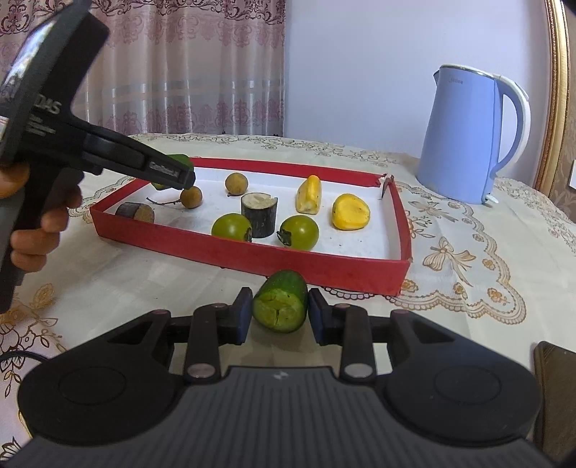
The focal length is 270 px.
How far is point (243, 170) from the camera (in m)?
0.369
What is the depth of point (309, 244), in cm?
22.5
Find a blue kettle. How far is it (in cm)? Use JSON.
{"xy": [459, 166], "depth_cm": 35.8}
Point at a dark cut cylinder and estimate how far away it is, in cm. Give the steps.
Position in the image: (259, 207)
Edges: (259, 193), (259, 238)
Size in pixels = 238 - 193 = 45 px
True size ~ 4.4 cm
Depth = focal length * true size / size in pixels = 270 * 4.4 / 45 = 26.4 cm
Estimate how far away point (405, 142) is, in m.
1.011
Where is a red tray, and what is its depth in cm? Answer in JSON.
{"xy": [367, 275], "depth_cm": 18.4}
